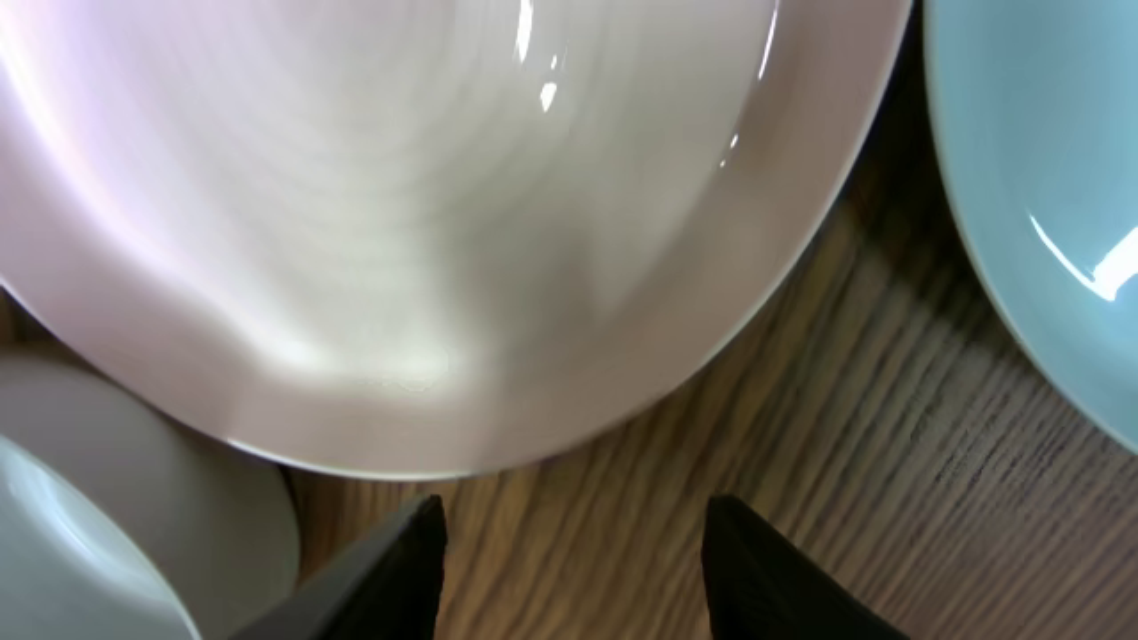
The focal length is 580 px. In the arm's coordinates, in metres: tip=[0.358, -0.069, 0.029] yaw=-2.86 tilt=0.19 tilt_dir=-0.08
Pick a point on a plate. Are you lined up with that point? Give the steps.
Plate: pixel (400, 224)
Where the gripper would land: (579, 467)
Offset right in the image ≈ -0.042 m
Offset up in the image ≈ 0.041 m
Image right, in the arm's axes = (cos(yaw), sin(yaw)) = (cos(-2.86), sin(-2.86)) = (-0.961, -0.278)
Image up, in the arm's axes = (-sin(yaw), cos(yaw)) = (0.278, -0.961)
Move = offset right * image right + offset up * image up = -0.042 * (-0.961, -0.278) + 0.041 * (0.278, -0.961) = (0.052, -0.028) m
Goal = tip + move = (0.358, -0.069) + (0.052, -0.028) = (0.410, -0.097) m
Length of the move = sqrt(0.052^2 + (-0.028)^2) = 0.059 m
Lined up (within 0.02 m)? 0.059 >= 0.02, so no
